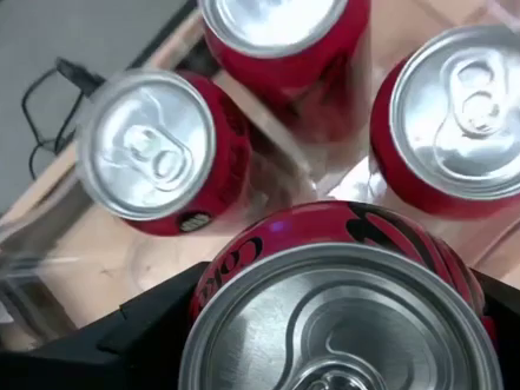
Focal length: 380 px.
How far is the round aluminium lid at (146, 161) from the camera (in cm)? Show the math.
Physical size ~ 5.3 cm
Edge pixels: (146, 71), (146, 219)
Apparent size = 219 - 71 = 148 px
Depth = focal length * physical size / apparent size = 380 * 5.3 / 148 = 13.6 cm
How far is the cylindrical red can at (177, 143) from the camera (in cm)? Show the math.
Physical size ~ 5.8 cm
Edge pixels: (158, 70), (200, 227)
Apparent size = sqrt((200 - 158)**2 + (227 - 70)**2) = 163 px
Depth = focal length * physical size / apparent size = 380 * 5.8 / 163 = 13.5 cm
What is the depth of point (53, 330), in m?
0.27
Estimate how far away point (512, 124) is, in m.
0.12
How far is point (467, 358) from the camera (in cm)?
6.3
